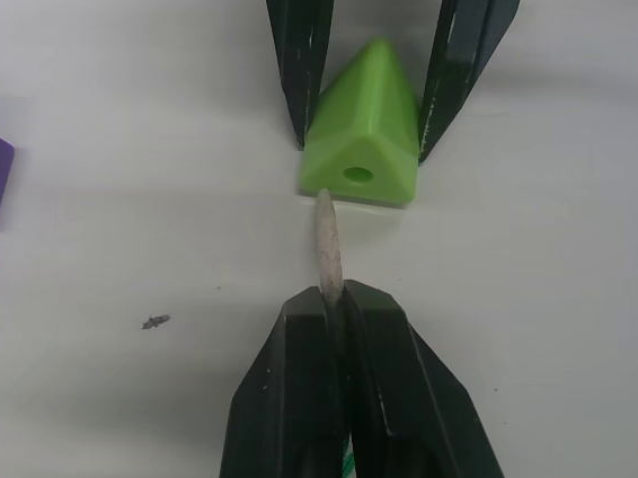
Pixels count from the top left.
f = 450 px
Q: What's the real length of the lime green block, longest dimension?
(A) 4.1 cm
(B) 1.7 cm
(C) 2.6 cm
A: A
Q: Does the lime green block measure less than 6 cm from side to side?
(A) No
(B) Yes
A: B
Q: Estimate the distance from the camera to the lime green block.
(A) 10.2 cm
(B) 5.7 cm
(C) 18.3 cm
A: A
